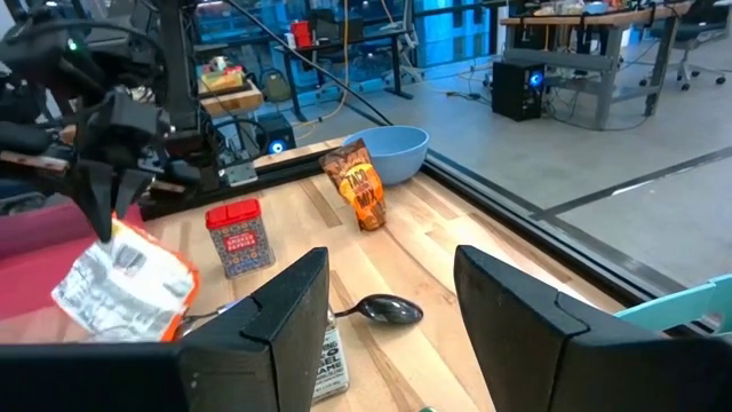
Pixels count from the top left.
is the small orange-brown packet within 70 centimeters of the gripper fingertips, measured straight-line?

yes

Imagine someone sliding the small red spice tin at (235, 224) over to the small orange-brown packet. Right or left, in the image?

right

